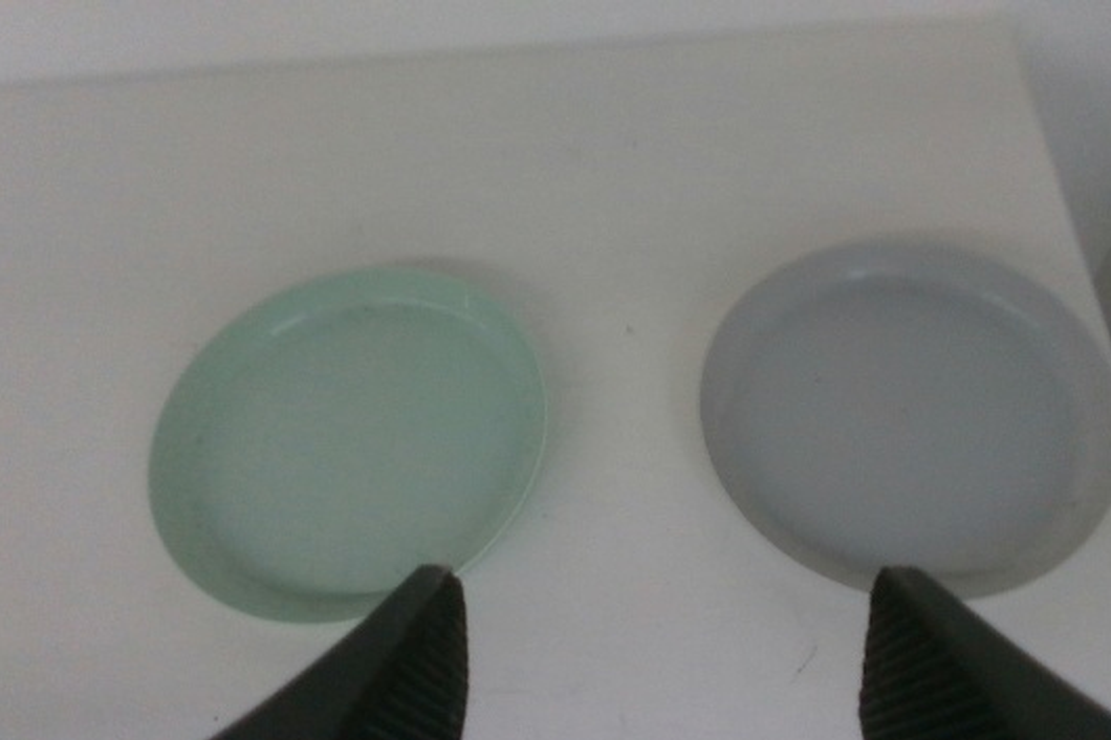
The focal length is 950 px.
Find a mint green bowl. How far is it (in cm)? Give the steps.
Pixel: (353, 428)
Endpoints: (157, 529), (532, 356)
Size in the image = sqrt((532 - 157)^2 + (529 - 356)^2) = 413 px
Real size ≈ 18.9 cm
Distance from the camera = focal length * real size / size in the image = 950 * 18.9 / 413 = 43.5 cm
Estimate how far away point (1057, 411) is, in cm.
43.5
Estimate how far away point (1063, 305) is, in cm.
45.6
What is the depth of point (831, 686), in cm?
38.7
